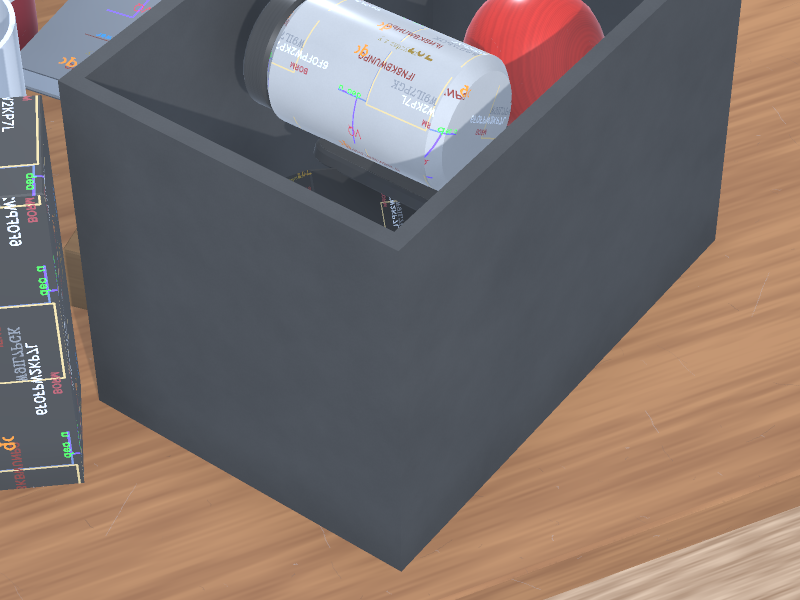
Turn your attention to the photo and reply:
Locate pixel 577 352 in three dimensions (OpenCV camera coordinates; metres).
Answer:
(0.094, 0.028, 1.342)

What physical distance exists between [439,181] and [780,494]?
0.253 metres

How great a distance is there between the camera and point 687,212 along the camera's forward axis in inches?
54.65

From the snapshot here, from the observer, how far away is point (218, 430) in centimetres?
129.9

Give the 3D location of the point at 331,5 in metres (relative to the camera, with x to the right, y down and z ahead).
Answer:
(-0.034, -0.146, 1.259)

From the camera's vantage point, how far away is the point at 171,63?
126.0 centimetres

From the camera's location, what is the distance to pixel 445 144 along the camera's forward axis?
1.221 meters

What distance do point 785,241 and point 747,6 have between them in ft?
0.707

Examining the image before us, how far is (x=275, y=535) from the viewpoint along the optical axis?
128.8cm

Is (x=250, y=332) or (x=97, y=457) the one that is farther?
(x=97, y=457)

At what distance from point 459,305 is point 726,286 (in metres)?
0.270

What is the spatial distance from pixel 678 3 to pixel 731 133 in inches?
10.34

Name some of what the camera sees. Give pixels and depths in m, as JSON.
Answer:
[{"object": "jar", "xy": [378, 85], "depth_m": 1.228}]

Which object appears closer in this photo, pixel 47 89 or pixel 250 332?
pixel 250 332

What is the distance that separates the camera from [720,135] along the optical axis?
1.380 meters

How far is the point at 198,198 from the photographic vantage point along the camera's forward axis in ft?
3.897

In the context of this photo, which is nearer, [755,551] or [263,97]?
[263,97]

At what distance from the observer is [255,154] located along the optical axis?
1365mm
